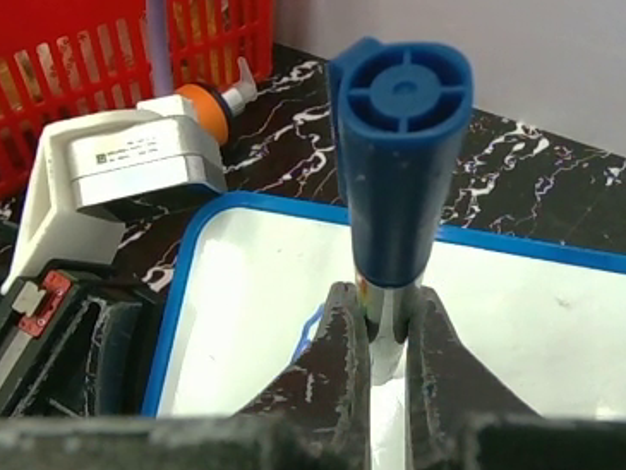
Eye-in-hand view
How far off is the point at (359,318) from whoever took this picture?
Approx. 123 mm.
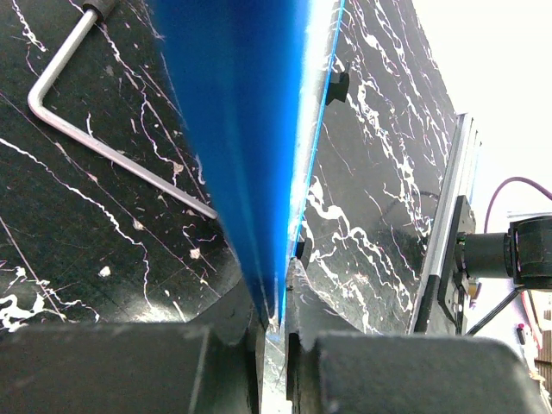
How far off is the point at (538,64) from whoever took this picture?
Approx. 546 mm.
